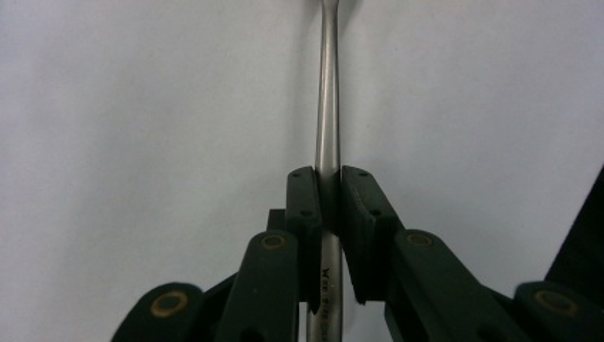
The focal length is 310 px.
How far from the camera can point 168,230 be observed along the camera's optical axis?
0.127m

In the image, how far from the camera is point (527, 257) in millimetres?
122

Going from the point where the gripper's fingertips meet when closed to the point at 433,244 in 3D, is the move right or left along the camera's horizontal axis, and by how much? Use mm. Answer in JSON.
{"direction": "right", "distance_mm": 19}

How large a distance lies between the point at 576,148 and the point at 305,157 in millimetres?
105

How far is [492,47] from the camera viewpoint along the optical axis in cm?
11.7

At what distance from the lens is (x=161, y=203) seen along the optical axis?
0.126m

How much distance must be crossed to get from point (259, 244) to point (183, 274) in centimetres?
7.8

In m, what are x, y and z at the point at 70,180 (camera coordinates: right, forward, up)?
(-0.096, 0.127, -0.004)

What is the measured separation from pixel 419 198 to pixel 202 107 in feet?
0.306

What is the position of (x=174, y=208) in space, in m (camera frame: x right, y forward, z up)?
(-0.052, 0.126, -0.015)

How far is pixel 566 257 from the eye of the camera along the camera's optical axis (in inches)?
4.82

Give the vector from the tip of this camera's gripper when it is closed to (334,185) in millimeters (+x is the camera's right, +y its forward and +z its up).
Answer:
(0, -20, 3)

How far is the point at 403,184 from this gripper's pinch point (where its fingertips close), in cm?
3.2

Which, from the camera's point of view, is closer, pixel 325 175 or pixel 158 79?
pixel 325 175

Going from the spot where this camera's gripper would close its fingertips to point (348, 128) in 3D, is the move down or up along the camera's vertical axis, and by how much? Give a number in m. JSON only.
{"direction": "up", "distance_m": 0.024}

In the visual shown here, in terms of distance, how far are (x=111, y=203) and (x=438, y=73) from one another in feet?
0.461

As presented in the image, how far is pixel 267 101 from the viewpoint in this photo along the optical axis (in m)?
0.122

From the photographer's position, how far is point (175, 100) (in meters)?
0.123

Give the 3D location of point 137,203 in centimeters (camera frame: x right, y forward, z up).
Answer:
(-6.8, 12.6, -1.3)

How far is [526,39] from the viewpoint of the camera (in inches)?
4.60

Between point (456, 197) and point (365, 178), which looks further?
point (456, 197)

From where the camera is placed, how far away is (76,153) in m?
0.126

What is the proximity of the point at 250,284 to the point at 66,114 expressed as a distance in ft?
0.390

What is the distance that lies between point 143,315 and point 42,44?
12.9 cm

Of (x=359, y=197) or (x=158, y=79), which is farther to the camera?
(x=158, y=79)
